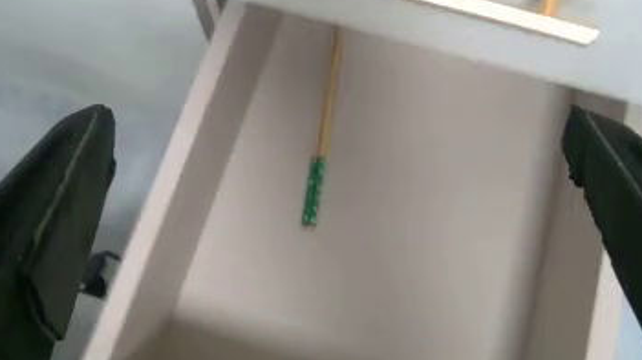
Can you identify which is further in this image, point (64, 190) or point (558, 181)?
point (558, 181)

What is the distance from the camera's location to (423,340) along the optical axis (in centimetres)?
56.8

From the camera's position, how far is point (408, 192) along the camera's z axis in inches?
23.09

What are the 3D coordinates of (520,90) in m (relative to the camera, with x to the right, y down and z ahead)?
(0.196, -0.089, 0.591)

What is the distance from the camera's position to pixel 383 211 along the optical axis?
0.585 m

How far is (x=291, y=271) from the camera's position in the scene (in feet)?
1.895

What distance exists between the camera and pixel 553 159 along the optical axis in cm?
57.9

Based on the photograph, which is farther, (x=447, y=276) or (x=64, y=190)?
(x=447, y=276)

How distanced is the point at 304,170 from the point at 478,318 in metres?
0.214

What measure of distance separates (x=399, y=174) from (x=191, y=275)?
0.737 feet

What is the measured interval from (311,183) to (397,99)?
4.71 inches

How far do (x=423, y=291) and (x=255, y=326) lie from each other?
0.528 ft

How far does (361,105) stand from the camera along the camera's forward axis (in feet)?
1.961

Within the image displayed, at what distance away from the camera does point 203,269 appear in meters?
0.581

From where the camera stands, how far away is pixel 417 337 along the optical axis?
56.8 centimetres

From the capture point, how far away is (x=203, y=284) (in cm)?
57.9

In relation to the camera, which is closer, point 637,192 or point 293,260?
point 637,192

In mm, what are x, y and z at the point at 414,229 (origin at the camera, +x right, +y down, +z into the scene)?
(88, 46, 578)

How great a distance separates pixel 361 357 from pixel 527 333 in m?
0.153

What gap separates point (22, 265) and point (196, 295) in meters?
0.505

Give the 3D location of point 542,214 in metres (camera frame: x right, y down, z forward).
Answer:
(0.209, 0.032, 0.575)
